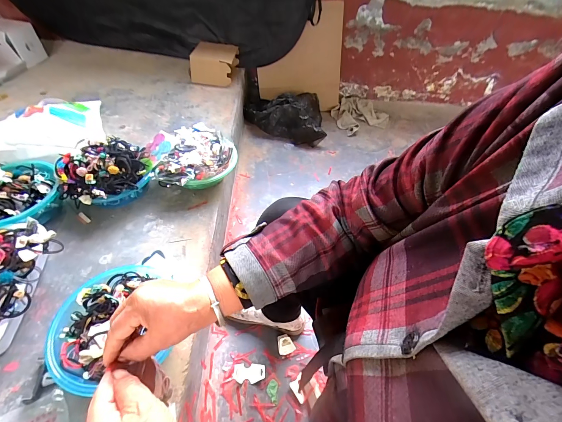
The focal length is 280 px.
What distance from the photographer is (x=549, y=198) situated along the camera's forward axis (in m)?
0.14

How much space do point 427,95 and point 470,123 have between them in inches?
66.56

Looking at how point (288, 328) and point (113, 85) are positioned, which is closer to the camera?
point (288, 328)

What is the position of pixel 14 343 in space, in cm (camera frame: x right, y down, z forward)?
(-51.6, 25.6, 53.4)

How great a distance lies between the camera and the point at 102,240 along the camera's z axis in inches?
27.68

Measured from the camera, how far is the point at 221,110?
1.17 meters

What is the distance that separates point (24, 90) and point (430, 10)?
1812 millimetres

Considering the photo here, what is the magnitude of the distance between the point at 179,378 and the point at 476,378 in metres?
0.53

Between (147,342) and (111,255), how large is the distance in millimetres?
492

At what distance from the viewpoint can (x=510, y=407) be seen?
125 mm

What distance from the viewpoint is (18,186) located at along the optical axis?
27.60 inches

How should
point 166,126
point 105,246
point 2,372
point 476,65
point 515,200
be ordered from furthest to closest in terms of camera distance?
point 476,65, point 166,126, point 105,246, point 2,372, point 515,200

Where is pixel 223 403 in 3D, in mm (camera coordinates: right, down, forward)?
(-136, 453, 650)

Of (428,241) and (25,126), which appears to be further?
(25,126)

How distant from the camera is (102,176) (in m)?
0.68

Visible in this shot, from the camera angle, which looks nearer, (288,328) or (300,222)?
(300,222)

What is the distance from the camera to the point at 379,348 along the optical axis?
0.22m

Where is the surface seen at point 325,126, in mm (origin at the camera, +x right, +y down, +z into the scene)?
(232, -444, 1447)

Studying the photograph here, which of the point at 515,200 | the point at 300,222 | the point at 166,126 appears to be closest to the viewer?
the point at 515,200

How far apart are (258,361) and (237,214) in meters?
0.51

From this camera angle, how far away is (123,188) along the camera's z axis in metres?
0.71

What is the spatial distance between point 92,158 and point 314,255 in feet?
2.09

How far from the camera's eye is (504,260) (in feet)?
0.45
